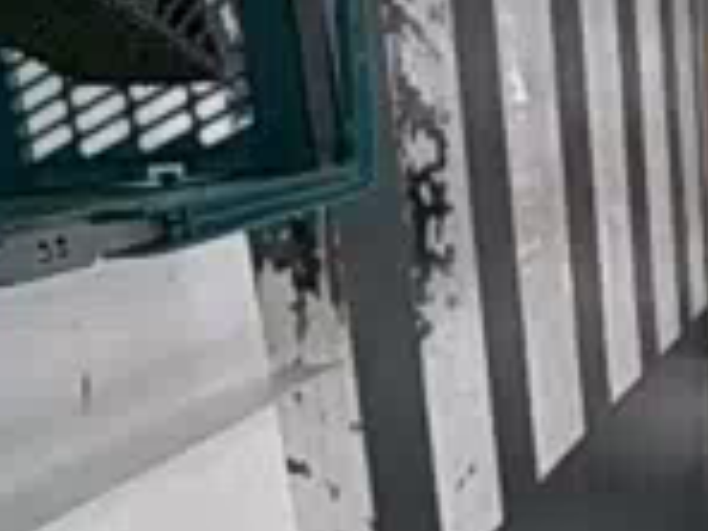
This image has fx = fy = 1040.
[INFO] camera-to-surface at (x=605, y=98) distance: 4.17 m
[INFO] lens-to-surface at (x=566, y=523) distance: 3.46 m
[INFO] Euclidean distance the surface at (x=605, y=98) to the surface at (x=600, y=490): 1.58 m
